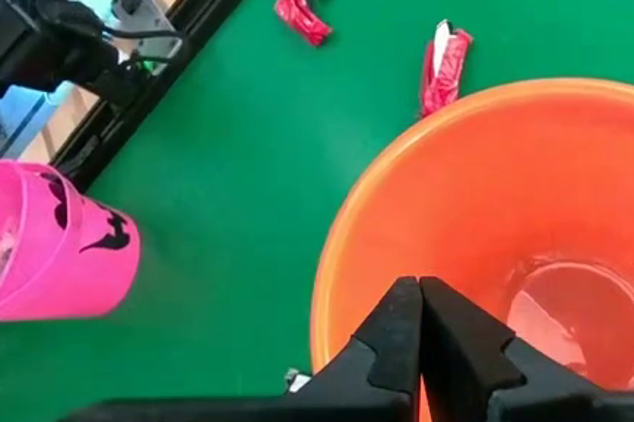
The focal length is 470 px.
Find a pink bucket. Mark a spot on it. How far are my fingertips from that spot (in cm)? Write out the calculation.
Where the fingertips would meet: pixel (426, 296), depth ~ 10.9 cm
Pink bucket: pixel (70, 266), depth ~ 40.0 cm
Ahead = object depth - fingertip depth = 40.0 - 10.9 = 29.1 cm
Right of the fingertips ~ -27.5 cm
Down from the fingertips ~ 2.5 cm
Straight-line distance = sqrt(ahead**2 + right**2 + down**2) = sqrt(29.1**2 + (-27.5)**2 + 2.5**2) = 40.1 cm
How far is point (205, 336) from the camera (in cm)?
40.2
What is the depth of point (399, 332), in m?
0.076
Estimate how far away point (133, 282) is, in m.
0.470
